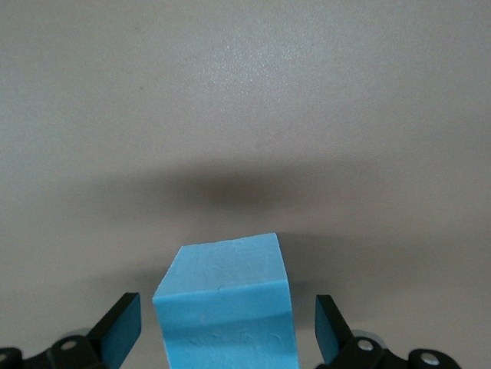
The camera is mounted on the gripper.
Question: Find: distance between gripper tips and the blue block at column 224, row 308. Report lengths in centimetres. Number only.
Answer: 4.3

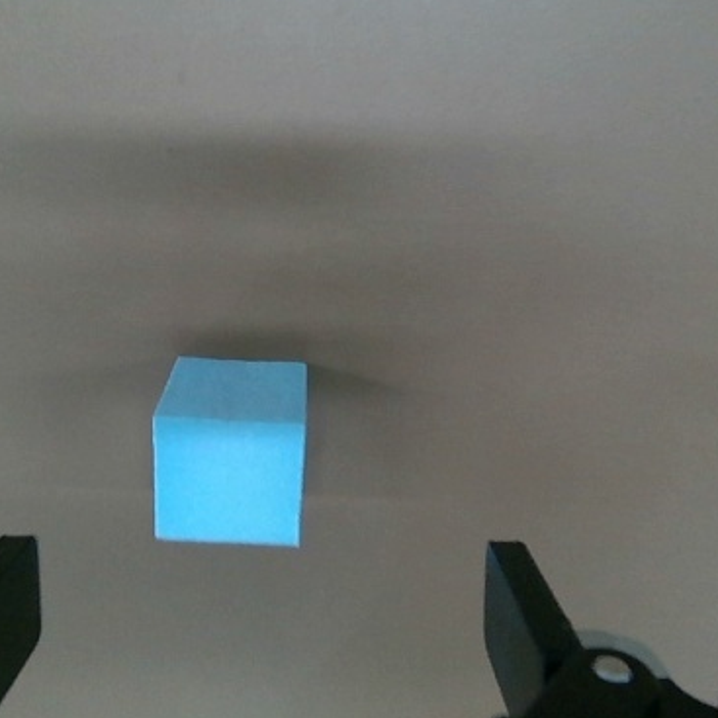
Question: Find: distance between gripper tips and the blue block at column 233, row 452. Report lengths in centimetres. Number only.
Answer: 13.7

